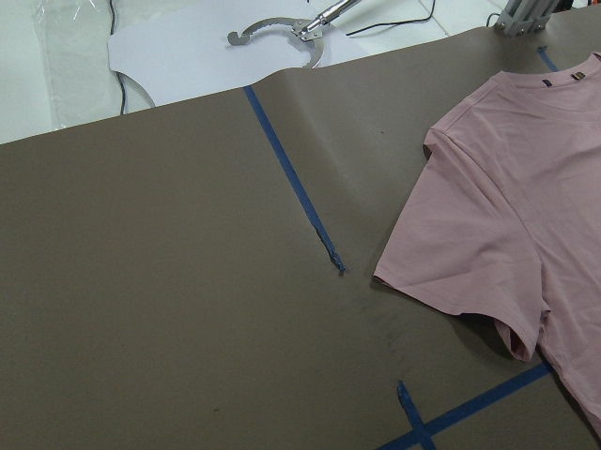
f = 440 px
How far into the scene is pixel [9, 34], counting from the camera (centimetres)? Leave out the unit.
65
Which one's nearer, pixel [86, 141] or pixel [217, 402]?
pixel [217, 402]
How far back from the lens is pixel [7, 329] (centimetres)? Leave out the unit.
36
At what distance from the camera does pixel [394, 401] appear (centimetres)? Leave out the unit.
36
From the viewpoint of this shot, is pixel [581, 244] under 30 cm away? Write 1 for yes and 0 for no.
0
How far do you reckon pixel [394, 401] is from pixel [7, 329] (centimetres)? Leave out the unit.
32
